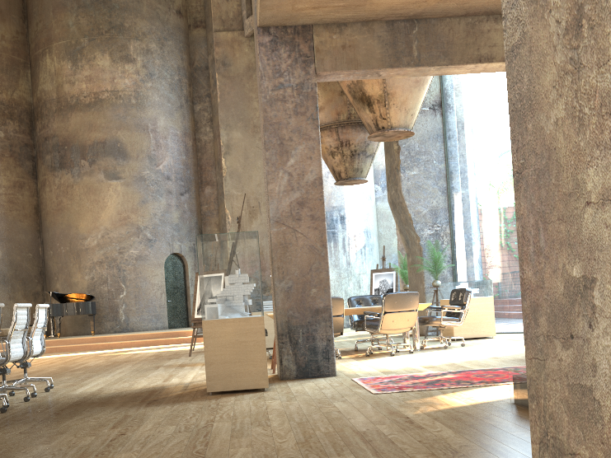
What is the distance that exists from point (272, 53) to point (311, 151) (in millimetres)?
1145

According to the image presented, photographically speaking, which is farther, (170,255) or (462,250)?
(462,250)

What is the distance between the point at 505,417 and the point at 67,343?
15.8 metres

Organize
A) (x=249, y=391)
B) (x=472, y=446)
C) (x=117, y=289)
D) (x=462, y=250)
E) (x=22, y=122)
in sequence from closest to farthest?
1. (x=472, y=446)
2. (x=249, y=391)
3. (x=117, y=289)
4. (x=22, y=122)
5. (x=462, y=250)

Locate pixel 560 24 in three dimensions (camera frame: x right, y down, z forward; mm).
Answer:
(381, -304, 1142)

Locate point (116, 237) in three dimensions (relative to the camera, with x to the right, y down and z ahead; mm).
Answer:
(-5502, 256, 21009)

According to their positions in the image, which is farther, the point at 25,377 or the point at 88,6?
the point at 88,6

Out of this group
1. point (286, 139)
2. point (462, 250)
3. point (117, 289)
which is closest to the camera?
point (286, 139)

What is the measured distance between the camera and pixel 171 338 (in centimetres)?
1849

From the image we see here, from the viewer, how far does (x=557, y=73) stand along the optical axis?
1.15 m

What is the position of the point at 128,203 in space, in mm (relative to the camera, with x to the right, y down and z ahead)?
(-5184, -724, 21191)

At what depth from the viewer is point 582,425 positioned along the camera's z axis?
1096 millimetres

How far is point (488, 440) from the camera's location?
12.8 ft

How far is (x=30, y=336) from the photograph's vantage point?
26.5 ft

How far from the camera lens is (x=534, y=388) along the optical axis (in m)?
1.27

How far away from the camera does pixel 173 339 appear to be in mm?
18378

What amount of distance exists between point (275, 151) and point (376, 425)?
161 inches

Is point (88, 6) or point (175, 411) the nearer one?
point (175, 411)

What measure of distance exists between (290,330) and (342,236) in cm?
1410

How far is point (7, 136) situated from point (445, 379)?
18.8m

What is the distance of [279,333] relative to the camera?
7800mm

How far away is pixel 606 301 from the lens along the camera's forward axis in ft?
3.34

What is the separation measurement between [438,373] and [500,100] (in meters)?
12.8
